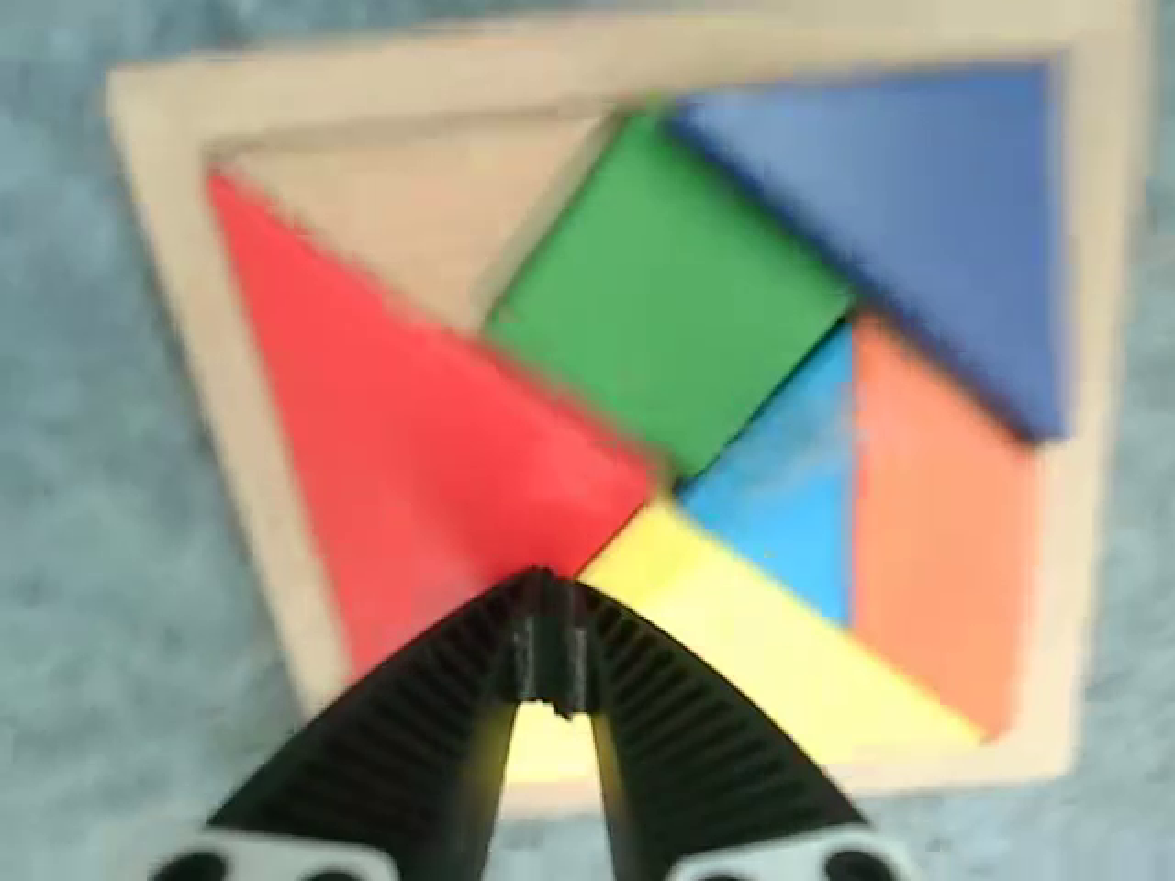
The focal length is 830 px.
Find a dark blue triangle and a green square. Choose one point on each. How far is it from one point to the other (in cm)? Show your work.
Dark blue triangle: pixel (918, 193), depth ≈ 9.9 cm
Green square: pixel (671, 340), depth ≈ 10.8 cm
Difference across the image ≈ 3.3 cm
Depth difference = 10.8 - 9.9 = 0.9 cm
Straight-line distance = √(difference across the image² + depth difference²) = √(3.3² + 0.9²) = 3.4 cm
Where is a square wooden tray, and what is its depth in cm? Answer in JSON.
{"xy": [588, 46], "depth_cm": 9.9}
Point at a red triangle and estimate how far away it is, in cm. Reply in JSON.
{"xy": [414, 459], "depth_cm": 11.3}
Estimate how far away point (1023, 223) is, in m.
0.102
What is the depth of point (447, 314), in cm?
11.3
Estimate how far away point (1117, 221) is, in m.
0.103
